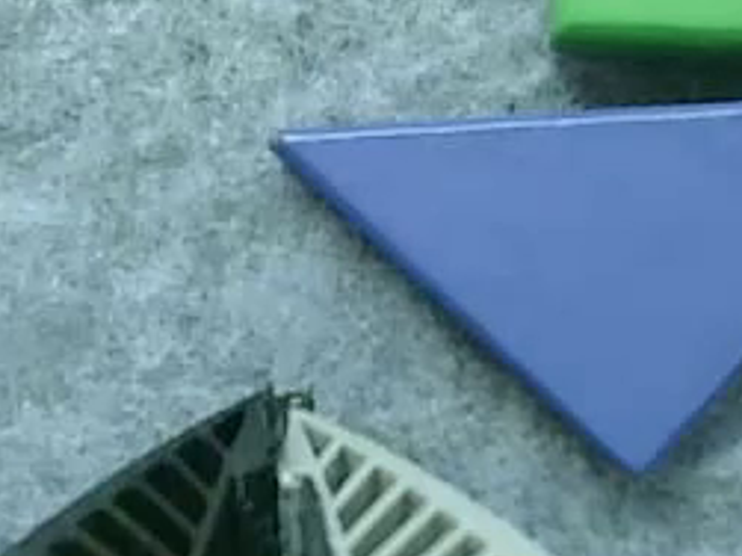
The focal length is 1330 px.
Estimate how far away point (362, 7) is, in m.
0.13
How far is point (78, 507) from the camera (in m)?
0.11
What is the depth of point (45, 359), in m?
0.13
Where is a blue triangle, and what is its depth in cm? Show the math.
Position in the image: (622, 249)
Edges: (627, 109), (650, 466)
Size in the image = √((650 - 627)² + (466 - 109)²) = 358 px
Actual size ≈ 3.1 cm
Depth = focal length × actual size / size in the image = 1330 × 3.1 / 358 = 11.5 cm
